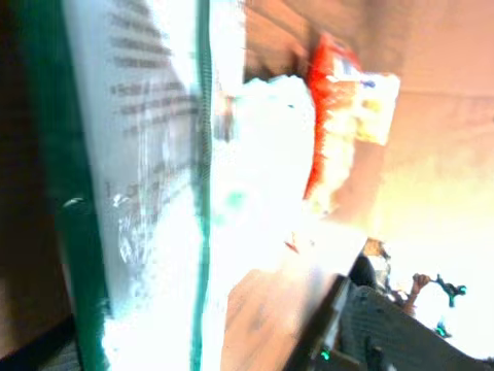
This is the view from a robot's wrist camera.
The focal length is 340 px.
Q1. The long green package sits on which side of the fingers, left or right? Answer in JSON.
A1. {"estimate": "left"}

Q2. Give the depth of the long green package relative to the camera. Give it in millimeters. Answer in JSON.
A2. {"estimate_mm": 114}

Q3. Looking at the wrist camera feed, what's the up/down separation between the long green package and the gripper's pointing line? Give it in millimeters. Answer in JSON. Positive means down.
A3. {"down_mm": -58}

